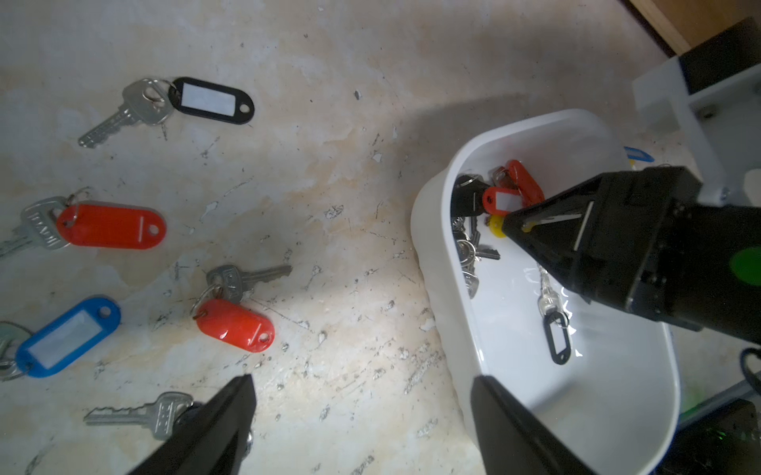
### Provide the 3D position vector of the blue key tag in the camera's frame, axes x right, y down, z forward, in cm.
(-16.2, 4.8, 14.6)

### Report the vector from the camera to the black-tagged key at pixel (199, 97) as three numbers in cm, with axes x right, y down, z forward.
(-10.9, -8.3, 16.8)

